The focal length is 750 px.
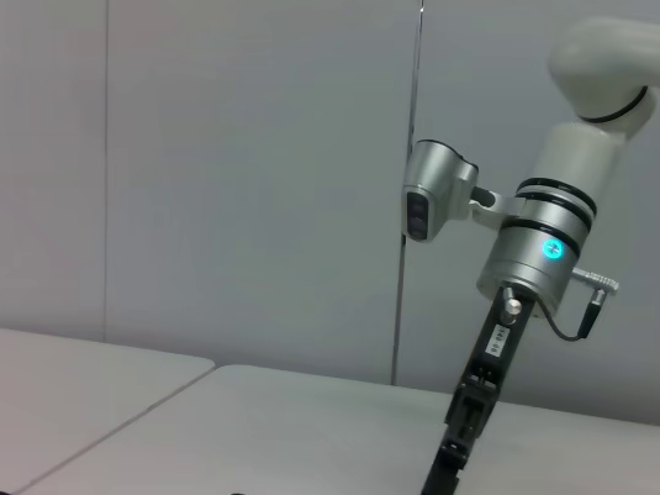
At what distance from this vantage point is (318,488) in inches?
22.46

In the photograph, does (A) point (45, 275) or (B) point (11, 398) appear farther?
(A) point (45, 275)

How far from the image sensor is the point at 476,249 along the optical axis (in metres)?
0.808

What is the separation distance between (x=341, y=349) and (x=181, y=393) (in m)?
0.194

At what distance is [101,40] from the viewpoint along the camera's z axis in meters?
0.882

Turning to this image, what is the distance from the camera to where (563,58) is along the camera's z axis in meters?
0.521

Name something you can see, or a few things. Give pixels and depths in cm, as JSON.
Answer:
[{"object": "grey wall", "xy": [167, 137], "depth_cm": 87.7}]

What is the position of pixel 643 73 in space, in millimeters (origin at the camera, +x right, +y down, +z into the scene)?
(198, -110, 487)

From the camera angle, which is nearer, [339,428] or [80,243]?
[339,428]

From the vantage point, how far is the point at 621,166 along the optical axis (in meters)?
0.756

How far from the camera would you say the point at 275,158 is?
0.848 metres

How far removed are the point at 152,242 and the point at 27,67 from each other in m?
0.262

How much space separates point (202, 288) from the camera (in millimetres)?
893

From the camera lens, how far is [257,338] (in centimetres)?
88.3

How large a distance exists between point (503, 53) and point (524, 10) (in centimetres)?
4.5

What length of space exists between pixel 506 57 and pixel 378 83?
133 mm

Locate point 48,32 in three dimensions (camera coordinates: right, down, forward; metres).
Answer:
(-0.336, -0.257, 0.897)
